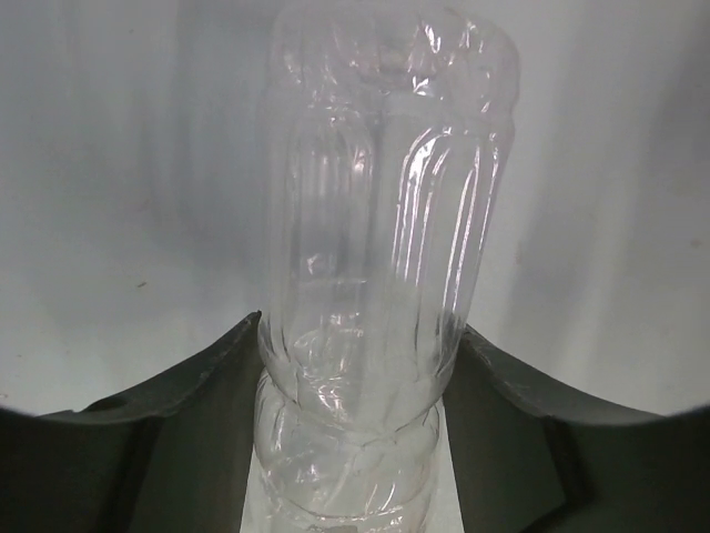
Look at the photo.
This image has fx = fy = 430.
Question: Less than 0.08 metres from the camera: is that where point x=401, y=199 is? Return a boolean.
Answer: false

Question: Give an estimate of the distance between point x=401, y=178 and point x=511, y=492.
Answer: 10.0 centimetres

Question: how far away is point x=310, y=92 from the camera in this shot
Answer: 13.8 centimetres

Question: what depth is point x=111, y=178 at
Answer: 13.4 centimetres

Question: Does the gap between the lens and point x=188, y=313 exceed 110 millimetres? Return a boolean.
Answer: true

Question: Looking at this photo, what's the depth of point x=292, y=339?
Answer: 14.0 centimetres

